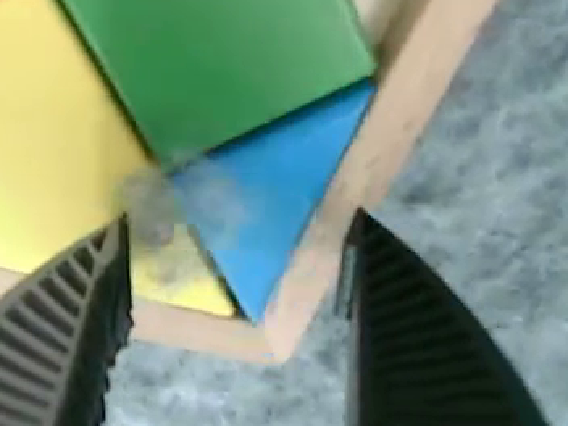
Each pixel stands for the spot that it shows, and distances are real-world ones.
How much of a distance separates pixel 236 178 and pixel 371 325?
1.22 inches

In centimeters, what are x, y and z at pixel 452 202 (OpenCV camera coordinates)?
(3.0, -0.2, 13.6)

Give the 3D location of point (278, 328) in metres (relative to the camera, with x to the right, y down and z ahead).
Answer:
(-0.001, 0.021, 0.139)

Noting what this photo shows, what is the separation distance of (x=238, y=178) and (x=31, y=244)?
36 mm

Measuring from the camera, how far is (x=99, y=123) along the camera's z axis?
0.352 ft

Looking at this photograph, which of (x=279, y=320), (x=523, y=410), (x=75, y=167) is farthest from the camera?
(x=279, y=320)

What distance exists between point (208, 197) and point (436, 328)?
0.039m

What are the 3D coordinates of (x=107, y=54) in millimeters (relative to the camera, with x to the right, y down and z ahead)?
(-25, -22, 99)

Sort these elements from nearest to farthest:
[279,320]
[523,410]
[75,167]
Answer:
[523,410] → [75,167] → [279,320]

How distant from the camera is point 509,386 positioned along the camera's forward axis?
0.093 metres

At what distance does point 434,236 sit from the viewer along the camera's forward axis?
14.1cm

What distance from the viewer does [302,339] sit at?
0.150 metres

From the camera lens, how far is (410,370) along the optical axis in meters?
0.095

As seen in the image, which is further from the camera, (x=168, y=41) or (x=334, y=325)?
(x=334, y=325)

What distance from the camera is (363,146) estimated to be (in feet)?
0.389

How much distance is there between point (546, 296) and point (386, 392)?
74 mm

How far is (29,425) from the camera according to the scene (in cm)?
8.3

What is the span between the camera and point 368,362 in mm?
97

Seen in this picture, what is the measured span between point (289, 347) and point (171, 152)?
51mm

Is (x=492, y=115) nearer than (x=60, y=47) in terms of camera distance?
No

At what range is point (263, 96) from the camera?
4.26 inches

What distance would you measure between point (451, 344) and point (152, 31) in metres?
0.057

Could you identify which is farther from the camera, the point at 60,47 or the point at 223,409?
the point at 223,409
